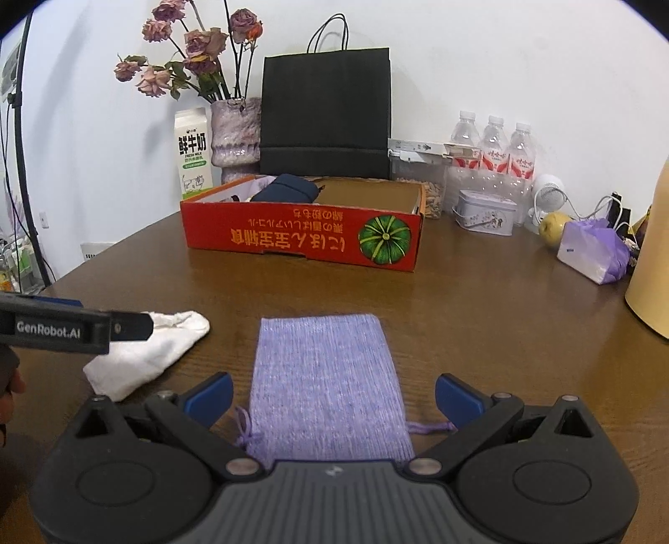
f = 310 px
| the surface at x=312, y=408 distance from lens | 18 cm |
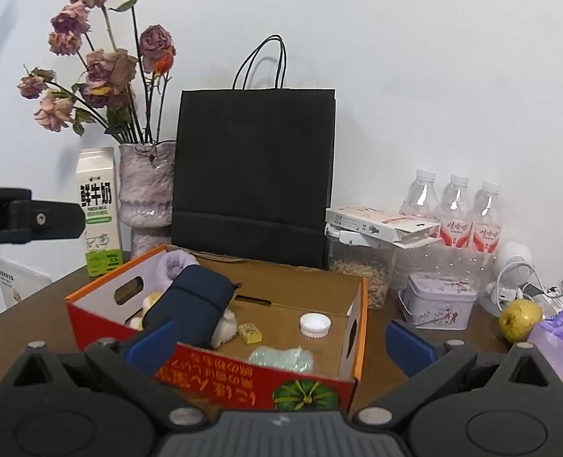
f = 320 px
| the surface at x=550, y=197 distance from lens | 46 cm |
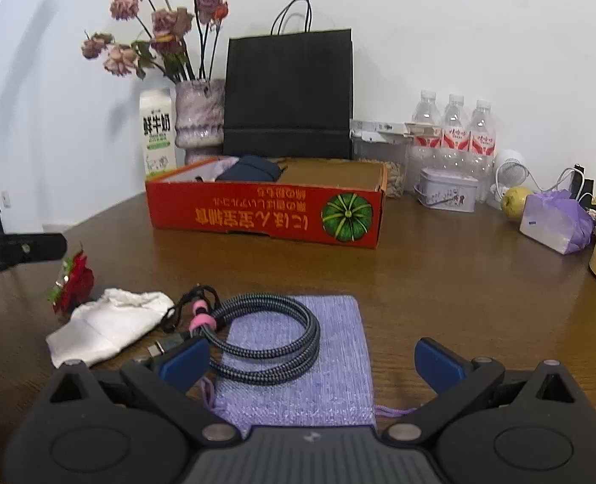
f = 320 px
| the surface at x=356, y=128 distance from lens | 57 cm |
